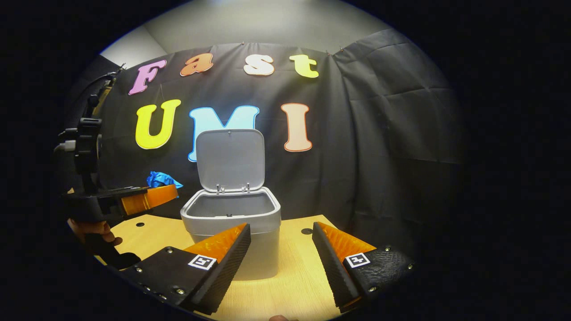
The range from the camera to the grey desktop bin at (263, 249) is 263 millimeters.
The spot at pixel (165, 163) appears at a camera distance of 543 millimeters.
Seen from the camera, the spot at pixel (336, 264) lies at a depth of 67 millimeters.
In this photo, of the spot at pixel (229, 257) and the spot at pixel (251, 95), the one closer to the camera is the spot at pixel (229, 257).
From the lens, the spot at pixel (284, 195) is about 736 millimeters away.
